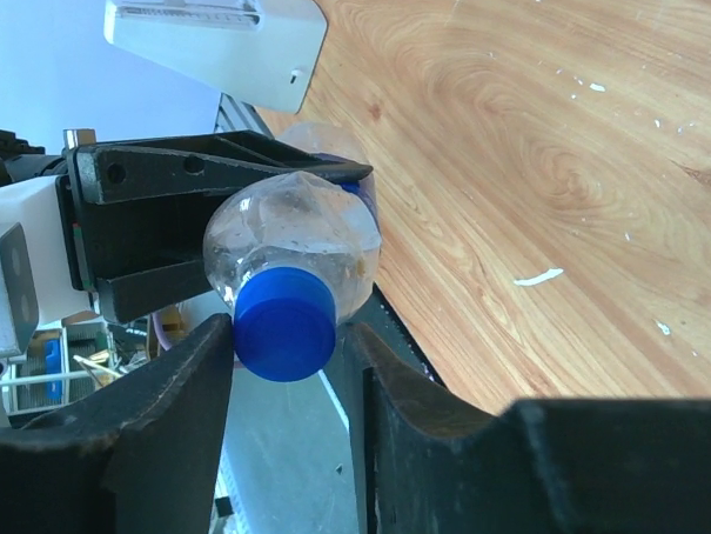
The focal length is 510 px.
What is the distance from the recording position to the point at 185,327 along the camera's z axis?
934mm

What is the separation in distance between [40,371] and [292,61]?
4268mm

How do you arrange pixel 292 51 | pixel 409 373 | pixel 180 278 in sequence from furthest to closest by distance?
pixel 292 51 → pixel 180 278 → pixel 409 373

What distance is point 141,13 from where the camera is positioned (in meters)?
0.432

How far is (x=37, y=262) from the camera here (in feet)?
0.607

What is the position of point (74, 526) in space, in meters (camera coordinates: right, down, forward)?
(-0.032, 0.030, 0.054)

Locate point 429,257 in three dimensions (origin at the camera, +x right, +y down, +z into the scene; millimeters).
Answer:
(54, -7, 381)

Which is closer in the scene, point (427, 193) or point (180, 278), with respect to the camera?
point (180, 278)

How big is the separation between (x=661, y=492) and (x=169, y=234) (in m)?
0.223

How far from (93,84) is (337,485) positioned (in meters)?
0.598

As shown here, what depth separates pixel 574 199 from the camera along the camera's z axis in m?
0.285

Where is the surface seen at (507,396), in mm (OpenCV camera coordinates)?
(94, 81, 326)

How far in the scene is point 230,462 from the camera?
76.2 cm

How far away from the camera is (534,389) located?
1.014 feet

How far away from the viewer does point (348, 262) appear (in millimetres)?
173

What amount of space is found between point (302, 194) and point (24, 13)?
610 millimetres

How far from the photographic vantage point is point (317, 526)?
53.3cm

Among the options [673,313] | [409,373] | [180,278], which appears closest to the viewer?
[409,373]

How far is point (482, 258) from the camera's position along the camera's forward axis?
34.0 centimetres

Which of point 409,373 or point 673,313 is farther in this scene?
point 673,313

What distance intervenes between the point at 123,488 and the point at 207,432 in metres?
0.047

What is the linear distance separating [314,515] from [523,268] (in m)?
0.378

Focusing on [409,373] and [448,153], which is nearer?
[409,373]
